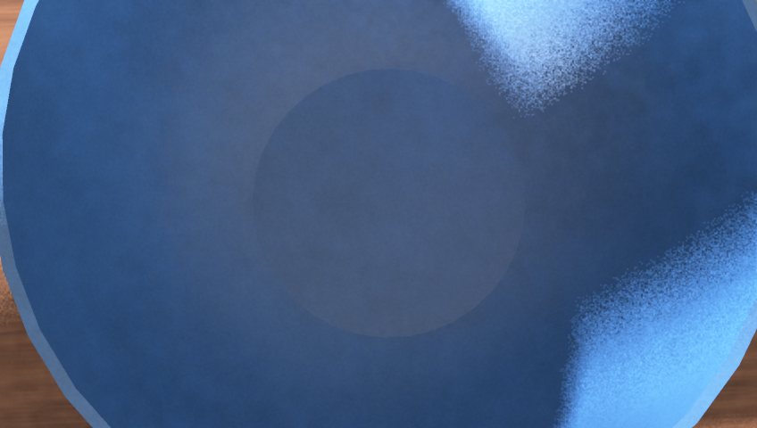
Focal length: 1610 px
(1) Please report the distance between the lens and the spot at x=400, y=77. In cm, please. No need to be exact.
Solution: 45 cm.
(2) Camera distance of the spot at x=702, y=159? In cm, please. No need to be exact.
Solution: 41 cm.
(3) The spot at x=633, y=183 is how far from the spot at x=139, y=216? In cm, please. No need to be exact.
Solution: 13 cm.
